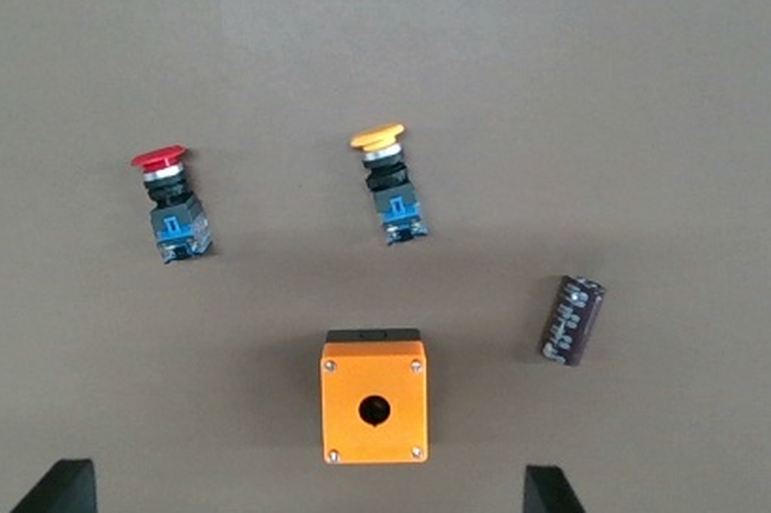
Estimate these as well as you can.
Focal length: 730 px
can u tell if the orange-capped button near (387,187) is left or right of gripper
right

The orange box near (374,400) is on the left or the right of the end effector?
right

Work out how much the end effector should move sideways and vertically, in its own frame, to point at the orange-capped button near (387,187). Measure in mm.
30 mm right, 40 mm up

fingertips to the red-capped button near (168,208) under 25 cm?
no

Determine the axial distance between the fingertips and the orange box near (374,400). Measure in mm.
338 mm

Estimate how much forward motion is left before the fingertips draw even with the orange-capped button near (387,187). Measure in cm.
35.5 cm

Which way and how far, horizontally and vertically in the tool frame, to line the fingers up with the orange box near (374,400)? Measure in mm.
21 mm right, 108 mm down

